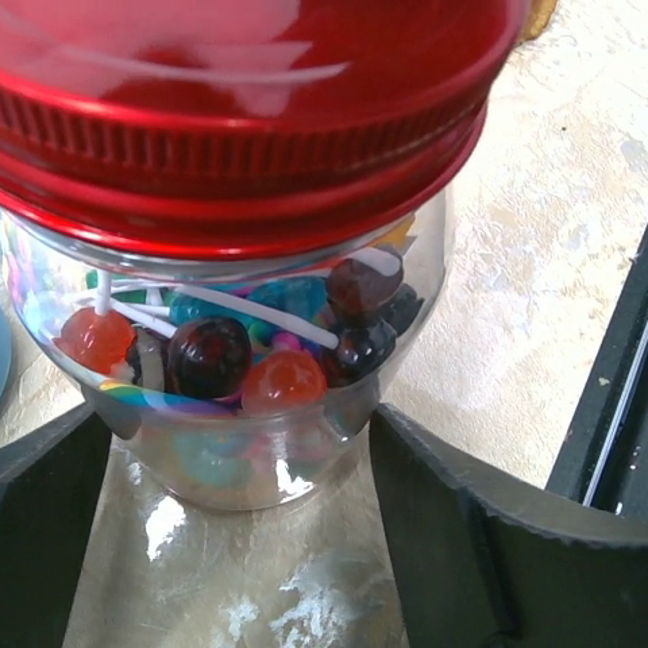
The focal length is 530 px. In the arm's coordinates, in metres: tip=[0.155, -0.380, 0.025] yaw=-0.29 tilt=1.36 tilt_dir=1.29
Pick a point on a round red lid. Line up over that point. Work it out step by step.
Round red lid: at (186, 128)
Where the gripper would land: (240, 415)
Gap right in the image ~ 0.002 m
Gap up in the image ~ -0.015 m (measured parallel to the ground, though from here the point appears above the landing spot)
Image right, in the arm's axes = (cos(yaw), sin(yaw)) = (cos(-0.29), sin(-0.29)) = (0.958, -0.286)
Image up, in the arm's axes = (-sin(yaw), cos(yaw)) = (0.286, 0.958)
Move = gap right * image right + gap up * image up = 0.002 * (0.958, -0.286) + (-0.015) * (0.286, 0.958) = (-0.002, -0.015) m
Target = tip + move = (0.155, -0.380) + (-0.002, -0.015) = (0.153, -0.395) m
Distance to move = sqrt((-0.002)**2 + (-0.015)**2) = 0.015 m
Lined up to begin with (within 0.02 m)? 0.015 < 0.02, so yes
